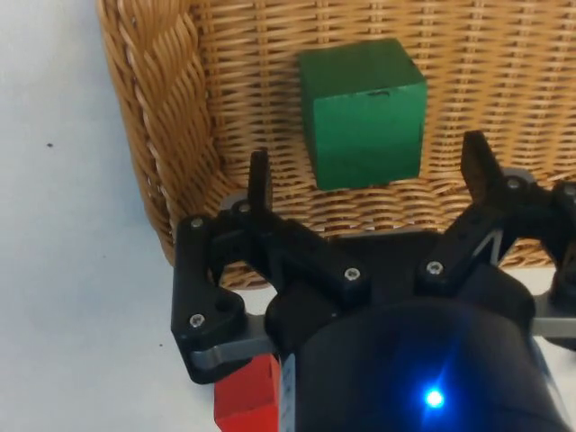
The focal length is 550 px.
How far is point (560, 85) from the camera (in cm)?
29.9
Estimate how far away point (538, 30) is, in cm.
27.8
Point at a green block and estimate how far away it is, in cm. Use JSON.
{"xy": [362, 110], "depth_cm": 23.4}
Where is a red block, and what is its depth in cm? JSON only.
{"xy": [245, 403], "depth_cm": 41.5}
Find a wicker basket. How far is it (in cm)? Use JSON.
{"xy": [172, 118], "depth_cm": 25.3}
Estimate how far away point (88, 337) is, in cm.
41.2
